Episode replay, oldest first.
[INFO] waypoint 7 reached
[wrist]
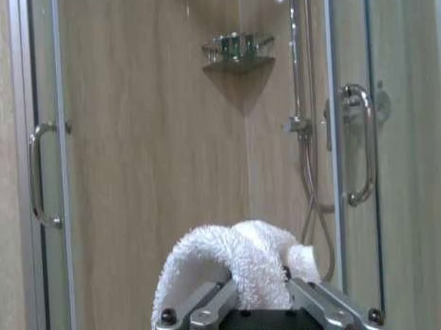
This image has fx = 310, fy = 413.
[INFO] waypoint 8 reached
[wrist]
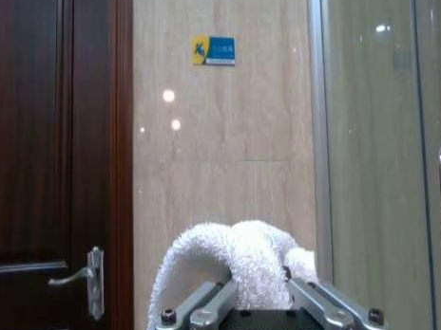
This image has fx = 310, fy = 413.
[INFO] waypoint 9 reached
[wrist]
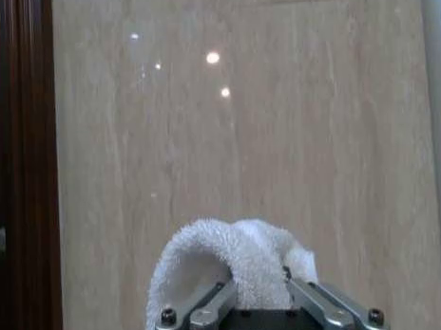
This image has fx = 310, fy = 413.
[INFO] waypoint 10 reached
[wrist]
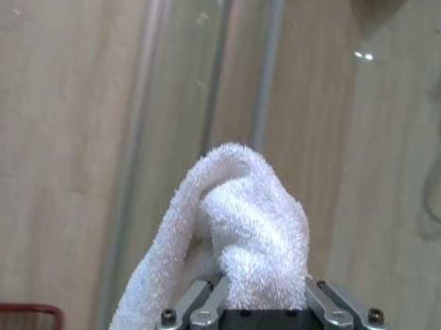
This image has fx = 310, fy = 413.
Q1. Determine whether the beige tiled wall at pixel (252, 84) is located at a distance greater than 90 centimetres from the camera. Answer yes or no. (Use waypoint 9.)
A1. No.

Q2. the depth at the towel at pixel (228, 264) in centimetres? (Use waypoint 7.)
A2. Approx. 17 centimetres.

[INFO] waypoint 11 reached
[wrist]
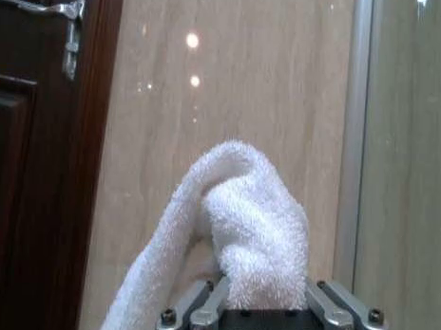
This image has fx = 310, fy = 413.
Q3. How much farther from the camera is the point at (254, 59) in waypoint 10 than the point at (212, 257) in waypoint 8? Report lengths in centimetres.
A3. 78 centimetres.

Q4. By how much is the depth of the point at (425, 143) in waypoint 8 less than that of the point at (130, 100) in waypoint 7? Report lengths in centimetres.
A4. 65 centimetres.

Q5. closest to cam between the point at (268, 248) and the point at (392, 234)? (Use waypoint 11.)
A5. The point at (268, 248).

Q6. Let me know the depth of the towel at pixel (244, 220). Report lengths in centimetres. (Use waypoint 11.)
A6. Approx. 18 centimetres.

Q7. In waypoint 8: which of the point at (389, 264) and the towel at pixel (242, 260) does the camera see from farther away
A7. The point at (389, 264).

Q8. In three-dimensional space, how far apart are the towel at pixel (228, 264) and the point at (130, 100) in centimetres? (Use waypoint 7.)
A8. Approx. 104 centimetres.

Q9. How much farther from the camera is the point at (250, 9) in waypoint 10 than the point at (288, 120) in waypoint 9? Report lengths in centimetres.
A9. 55 centimetres.

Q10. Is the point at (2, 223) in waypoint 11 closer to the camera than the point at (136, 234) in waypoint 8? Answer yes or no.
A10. Yes.

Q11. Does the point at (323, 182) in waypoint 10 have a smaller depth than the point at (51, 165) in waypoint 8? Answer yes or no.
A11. No.

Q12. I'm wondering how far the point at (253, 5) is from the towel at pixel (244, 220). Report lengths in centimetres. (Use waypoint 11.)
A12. Approx. 55 centimetres.

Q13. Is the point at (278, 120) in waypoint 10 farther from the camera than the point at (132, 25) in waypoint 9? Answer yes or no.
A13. Yes.

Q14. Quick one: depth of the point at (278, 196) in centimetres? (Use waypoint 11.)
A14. Approx. 18 centimetres.

